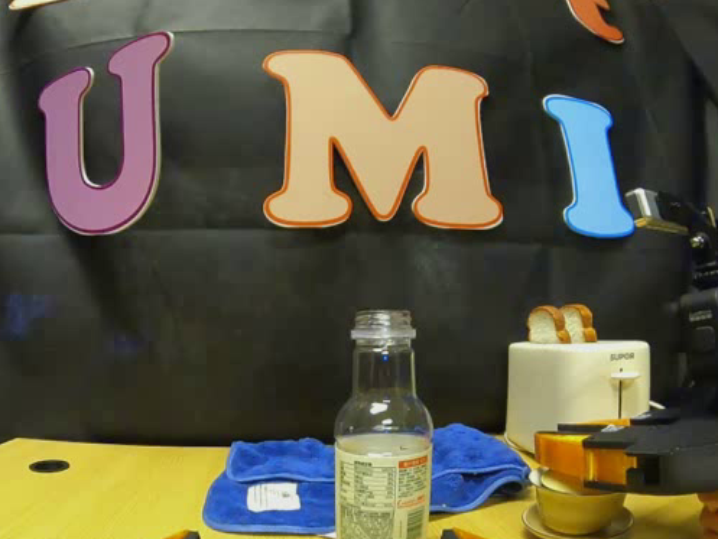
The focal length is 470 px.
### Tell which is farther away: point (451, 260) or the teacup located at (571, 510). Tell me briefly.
As for point (451, 260) and the teacup located at (571, 510), the farther away is point (451, 260).

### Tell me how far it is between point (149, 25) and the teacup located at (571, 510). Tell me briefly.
A string stretched from point (149, 25) to the teacup located at (571, 510) would measure 927 mm.

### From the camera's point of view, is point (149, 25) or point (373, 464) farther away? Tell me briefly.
Of point (373, 464) and point (149, 25), the more distant from the viewpoint is point (149, 25).

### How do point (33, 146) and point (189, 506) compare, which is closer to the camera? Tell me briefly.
Weighing point (33, 146) against point (189, 506) for camera distance, the nearer is point (189, 506).

